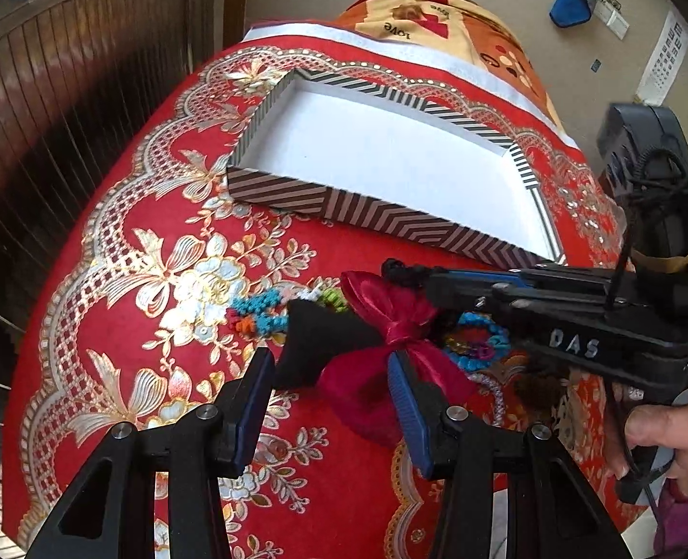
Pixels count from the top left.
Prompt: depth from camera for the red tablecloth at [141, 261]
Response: About 184mm from the camera.

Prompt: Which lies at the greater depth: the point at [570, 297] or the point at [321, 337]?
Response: The point at [321, 337] is more distant.

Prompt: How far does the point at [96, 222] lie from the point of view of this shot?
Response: About 188mm from the camera.

